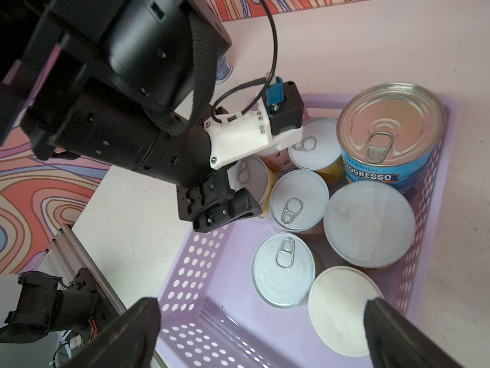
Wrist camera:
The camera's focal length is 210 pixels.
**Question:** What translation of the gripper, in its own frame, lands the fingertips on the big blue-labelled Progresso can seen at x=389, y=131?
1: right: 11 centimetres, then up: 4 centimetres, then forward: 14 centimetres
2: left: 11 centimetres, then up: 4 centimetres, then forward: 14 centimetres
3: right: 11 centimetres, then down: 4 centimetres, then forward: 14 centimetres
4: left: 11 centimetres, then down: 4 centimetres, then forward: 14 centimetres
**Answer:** 1

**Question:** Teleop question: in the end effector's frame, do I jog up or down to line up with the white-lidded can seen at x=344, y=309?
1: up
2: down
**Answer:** 2

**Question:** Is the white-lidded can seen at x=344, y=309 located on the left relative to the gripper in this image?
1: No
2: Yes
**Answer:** 1

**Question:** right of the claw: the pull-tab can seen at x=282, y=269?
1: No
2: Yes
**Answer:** 2

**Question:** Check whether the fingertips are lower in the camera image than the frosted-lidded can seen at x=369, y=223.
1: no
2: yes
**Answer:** 2

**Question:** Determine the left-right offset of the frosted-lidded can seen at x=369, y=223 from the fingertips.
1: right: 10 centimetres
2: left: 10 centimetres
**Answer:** 1

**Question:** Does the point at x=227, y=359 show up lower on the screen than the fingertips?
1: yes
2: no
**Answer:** 1

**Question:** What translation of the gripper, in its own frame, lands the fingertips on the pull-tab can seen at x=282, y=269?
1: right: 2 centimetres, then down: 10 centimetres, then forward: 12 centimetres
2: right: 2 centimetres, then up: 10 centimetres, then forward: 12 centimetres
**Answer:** 1

